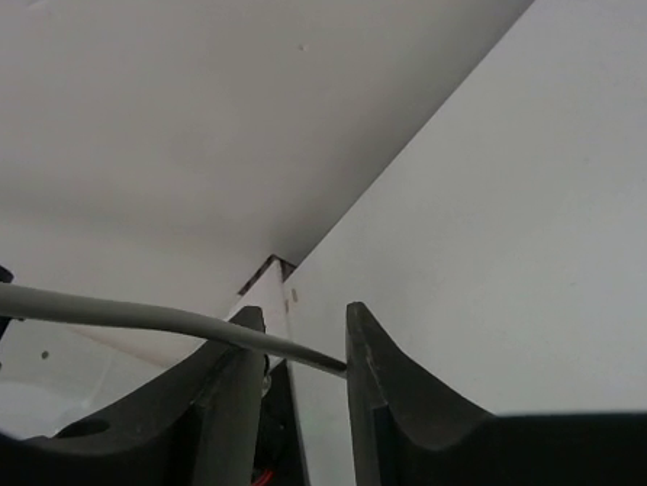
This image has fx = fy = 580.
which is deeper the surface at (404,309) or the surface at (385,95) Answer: the surface at (385,95)
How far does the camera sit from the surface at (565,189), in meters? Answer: 0.485 m
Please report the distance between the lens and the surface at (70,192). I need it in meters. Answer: 0.767 m
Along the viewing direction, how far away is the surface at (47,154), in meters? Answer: 0.730 m
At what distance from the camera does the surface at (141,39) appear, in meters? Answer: 0.675 m
